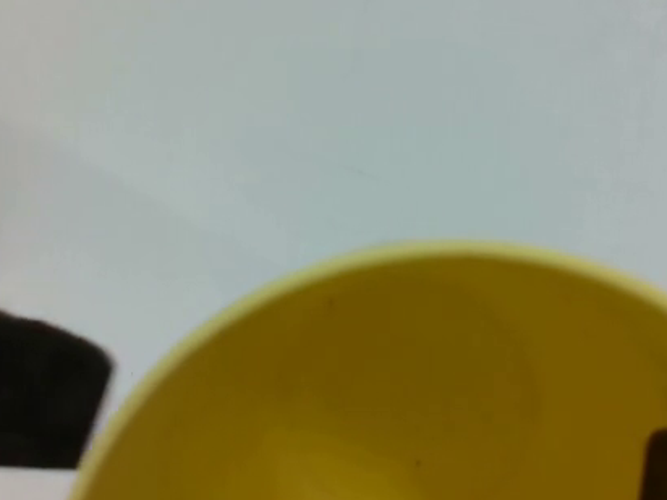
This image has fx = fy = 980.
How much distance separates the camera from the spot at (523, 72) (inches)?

18.2 inches

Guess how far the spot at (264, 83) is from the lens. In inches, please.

20.7 inches

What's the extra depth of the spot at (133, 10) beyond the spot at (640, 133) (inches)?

5.4 inches

